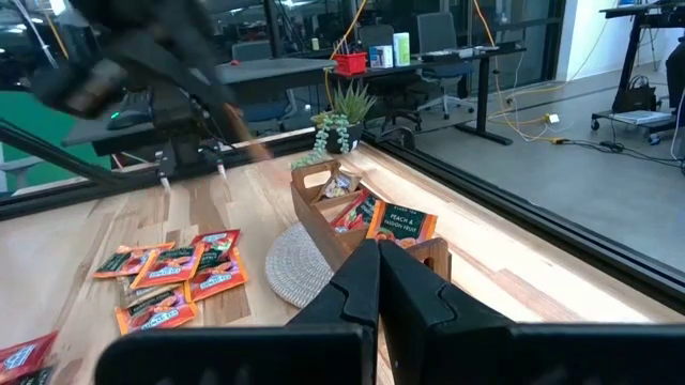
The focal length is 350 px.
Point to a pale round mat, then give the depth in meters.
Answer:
(300,262), 0.389 meters

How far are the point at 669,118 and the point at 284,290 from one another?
11.877ft

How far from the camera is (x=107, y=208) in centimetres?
60.3

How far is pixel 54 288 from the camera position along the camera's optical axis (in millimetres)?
403

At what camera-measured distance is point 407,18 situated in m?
3.62

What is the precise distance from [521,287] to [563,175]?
2.50 meters

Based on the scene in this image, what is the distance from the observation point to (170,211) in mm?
562

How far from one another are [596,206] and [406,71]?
59.07 inches

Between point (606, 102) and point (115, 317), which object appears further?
point (606, 102)

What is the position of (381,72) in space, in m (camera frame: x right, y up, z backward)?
(0.221, 0.853, -2.421)

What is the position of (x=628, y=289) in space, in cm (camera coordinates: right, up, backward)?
(25.0, -8.6, -30.7)

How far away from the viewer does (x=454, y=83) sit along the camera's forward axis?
4.32m

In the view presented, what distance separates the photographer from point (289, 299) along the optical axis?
0.34m

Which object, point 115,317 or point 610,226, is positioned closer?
point 115,317

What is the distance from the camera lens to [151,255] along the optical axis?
43.3 centimetres

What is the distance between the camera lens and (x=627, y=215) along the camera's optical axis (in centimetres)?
190.8

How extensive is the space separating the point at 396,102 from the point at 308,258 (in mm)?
3371

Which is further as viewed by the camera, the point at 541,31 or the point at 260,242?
the point at 541,31
